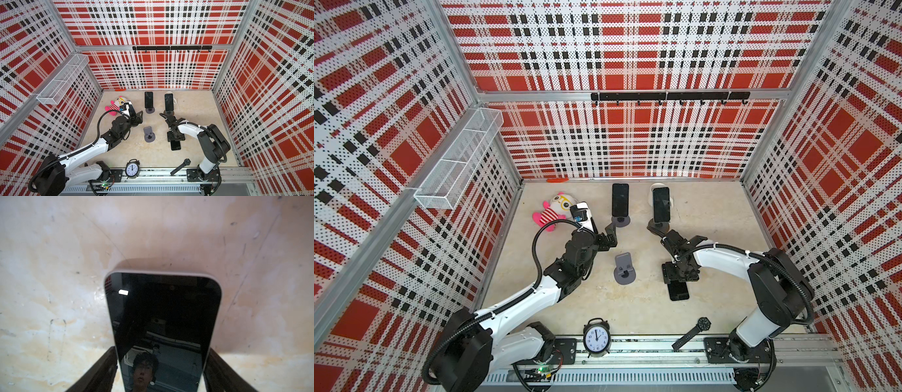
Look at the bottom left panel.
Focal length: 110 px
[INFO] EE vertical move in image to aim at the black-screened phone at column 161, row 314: Up
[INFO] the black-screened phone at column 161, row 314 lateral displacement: 0.3 centimetres right
